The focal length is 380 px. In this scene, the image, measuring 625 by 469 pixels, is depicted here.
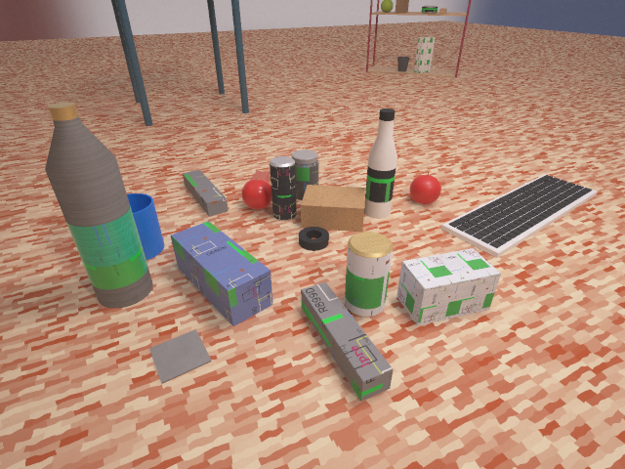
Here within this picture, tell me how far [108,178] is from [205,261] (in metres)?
0.181

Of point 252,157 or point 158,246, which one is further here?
point 252,157

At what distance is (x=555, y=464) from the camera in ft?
1.371

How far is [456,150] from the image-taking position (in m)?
1.217

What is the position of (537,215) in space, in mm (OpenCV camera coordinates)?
(490, -41, 838)

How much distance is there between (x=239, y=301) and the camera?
0.574 m

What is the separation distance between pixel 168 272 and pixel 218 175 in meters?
0.430

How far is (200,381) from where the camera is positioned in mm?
507

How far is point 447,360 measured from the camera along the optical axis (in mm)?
535

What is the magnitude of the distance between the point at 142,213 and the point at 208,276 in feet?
0.664

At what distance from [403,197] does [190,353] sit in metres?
0.622

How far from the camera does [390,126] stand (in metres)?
0.767

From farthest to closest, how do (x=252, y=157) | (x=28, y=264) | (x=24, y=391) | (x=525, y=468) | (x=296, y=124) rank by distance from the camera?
1. (x=296, y=124)
2. (x=252, y=157)
3. (x=28, y=264)
4. (x=24, y=391)
5. (x=525, y=468)

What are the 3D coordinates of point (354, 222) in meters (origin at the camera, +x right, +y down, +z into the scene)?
(0.089, -0.026, 0.805)

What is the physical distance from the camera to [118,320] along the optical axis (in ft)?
1.969

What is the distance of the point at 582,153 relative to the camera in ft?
3.910

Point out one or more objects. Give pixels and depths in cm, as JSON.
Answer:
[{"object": "keyboard", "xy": [518, 214], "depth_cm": 84.2}, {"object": "box", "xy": [205, 192], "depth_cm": 89.6}]

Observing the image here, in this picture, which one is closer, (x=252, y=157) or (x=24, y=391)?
(x=24, y=391)
